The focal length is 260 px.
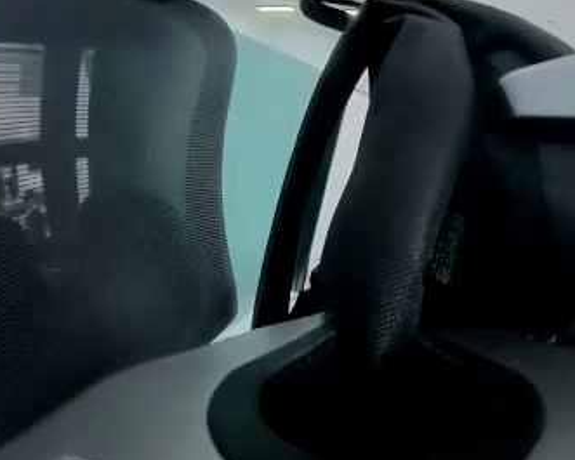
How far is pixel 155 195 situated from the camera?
32.8 cm

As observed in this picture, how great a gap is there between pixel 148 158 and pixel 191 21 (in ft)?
0.62

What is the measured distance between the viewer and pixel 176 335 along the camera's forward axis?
0.36 meters

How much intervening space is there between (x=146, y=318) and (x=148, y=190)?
6.10 inches

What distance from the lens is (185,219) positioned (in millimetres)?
365

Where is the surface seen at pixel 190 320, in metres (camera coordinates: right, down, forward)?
(-0.140, 0.128, 0.380)

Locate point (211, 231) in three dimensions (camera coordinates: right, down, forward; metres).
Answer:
(-0.111, 0.004, 0.394)

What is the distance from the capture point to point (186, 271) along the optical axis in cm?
37.0

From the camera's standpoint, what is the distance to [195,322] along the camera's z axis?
1.273 feet

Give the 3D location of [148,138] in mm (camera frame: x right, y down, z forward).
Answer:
(-172, -104, 304)

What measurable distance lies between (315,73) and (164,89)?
537 millimetres

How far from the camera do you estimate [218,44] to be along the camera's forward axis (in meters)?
0.33

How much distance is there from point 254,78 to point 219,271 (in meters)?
0.39

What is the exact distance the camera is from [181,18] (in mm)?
280

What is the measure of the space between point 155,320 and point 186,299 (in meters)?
0.05

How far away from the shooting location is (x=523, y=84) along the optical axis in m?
0.07

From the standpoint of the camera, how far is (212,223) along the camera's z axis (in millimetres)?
394
